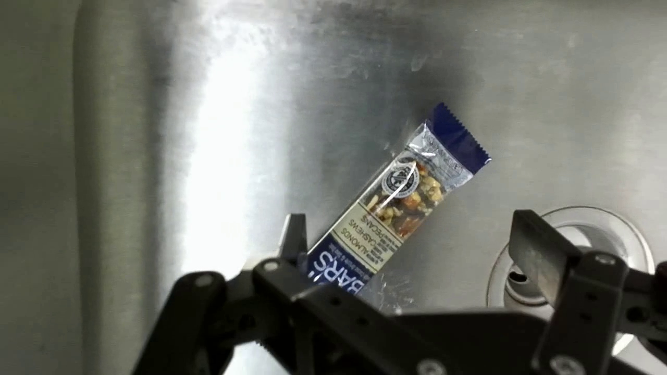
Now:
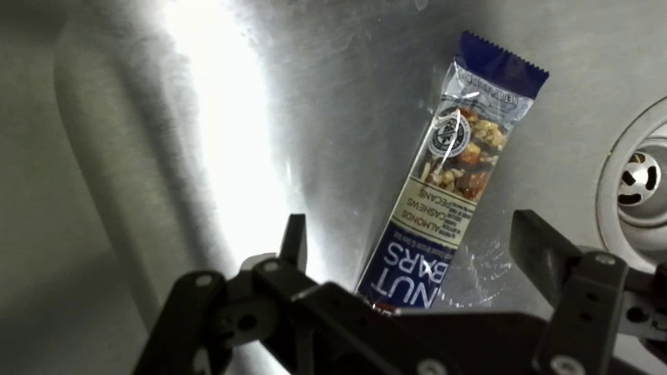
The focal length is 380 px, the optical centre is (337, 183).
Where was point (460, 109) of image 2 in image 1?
[417, 162]
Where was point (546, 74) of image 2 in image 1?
[489, 158]
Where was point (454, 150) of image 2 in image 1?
[400, 193]
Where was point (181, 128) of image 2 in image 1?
[176, 89]
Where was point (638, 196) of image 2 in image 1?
[524, 277]
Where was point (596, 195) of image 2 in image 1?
[494, 266]
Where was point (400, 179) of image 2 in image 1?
[350, 201]
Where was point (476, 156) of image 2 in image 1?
[415, 204]
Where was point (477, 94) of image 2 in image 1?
[433, 154]
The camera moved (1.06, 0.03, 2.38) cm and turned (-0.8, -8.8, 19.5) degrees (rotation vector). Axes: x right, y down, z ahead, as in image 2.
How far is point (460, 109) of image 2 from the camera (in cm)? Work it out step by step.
Same point in image 1: (417, 162)
Lens distortion: small
Without the rotation = (417, 162) rotated by (0.8, 8.8, -19.5) degrees = (466, 119)
Shift in y = 119 − 109 = 10 px
Pixels from centre = 119 − 183 = -64 px
Depth = (focal length × move down − pixels from centre × move ahead) / shift = (380 × 0.03 − (-64) × 2.38) / 10 = (11.4 − (-152.32)) / 10 = 163.72 / 10 = 16.4 cm
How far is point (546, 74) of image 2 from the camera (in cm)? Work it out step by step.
Same point in image 1: (489, 158)
Lens distortion: small
Without the rotation = (489, 158) rotated by (0.8, 8.8, -19.5) degrees = (541, 87)
Shift in y = 87 − 74 = 13 px
Pixels from centre = 87 − 183 = -96 px
Depth = (focal length × move down − pixels from centre × move ahead) / shift = (380 × 0.03 − (-96) × 2.38) / 13 = (11.4 − (-228.48)) / 13 = 239.88 / 13 = 18.5 cm
